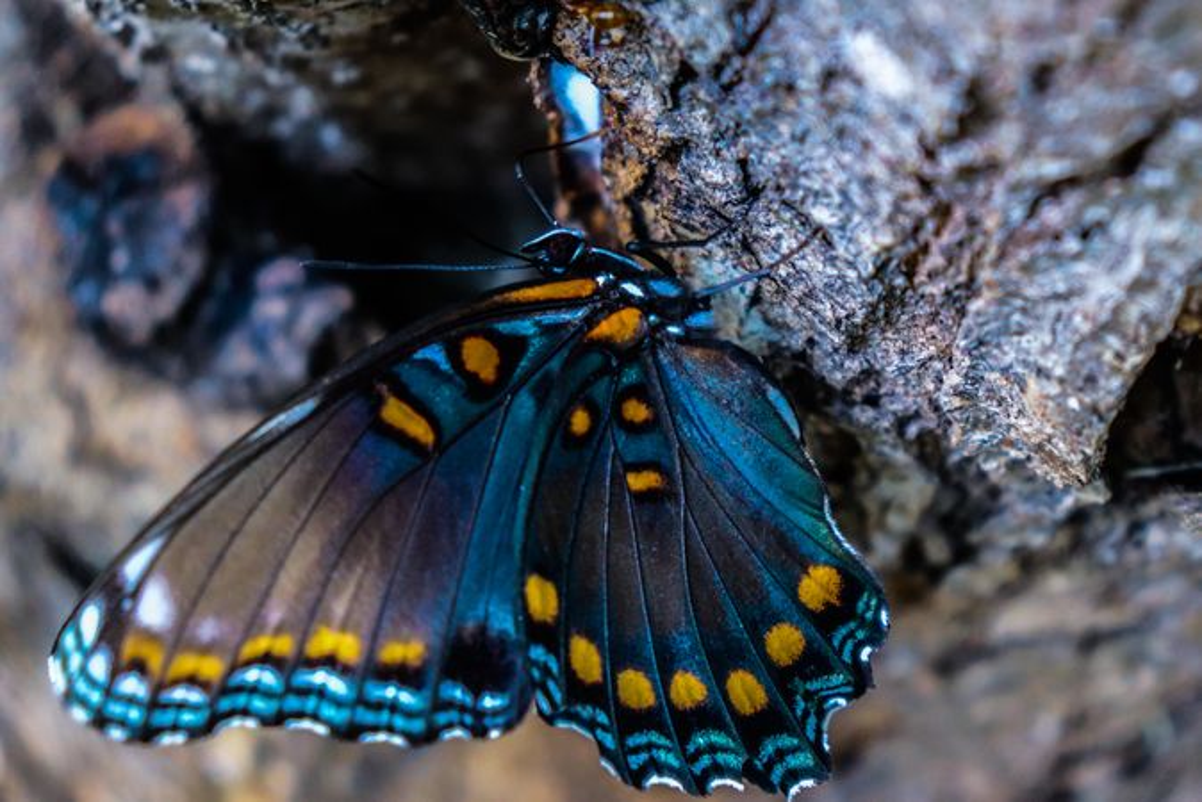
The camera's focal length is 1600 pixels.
In camera coordinates, the butterfly has a depth of 105 millimeters.
